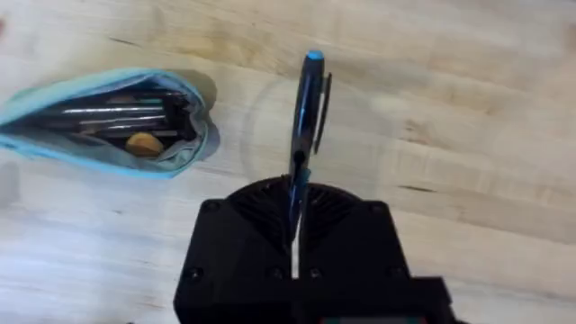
1. What is the depth value of the point at x=184, y=62? Round it. Tell me briefly.
Around 39 centimeters.
2. What is the depth value of the point at x=139, y=222? Round it. Tell me briefly.
Around 43 centimeters.
3. What is the depth value of the point at x=462, y=53? Round it. Tell me briefly.
Around 41 centimeters.
4. What is the depth value of the point at x=512, y=65? Round it. Tell me briefly.
Around 41 centimeters.
5. What is the depth value of the point at x=463, y=68? Round it. Tell me briefly.
Around 41 centimeters.
6. What is the depth value of the point at x=535, y=206? Round it. Tell me briefly.
Around 45 centimeters.
7. Estimate the camera's range to the point at x=278, y=79. Round it. Tell me briefly.
Roughly 40 centimeters.
8. Compute the norm of the vector from the point at x=535, y=206 to the point at x=278, y=79. Round it. Tell me briefly.
Estimated: 39 centimeters.
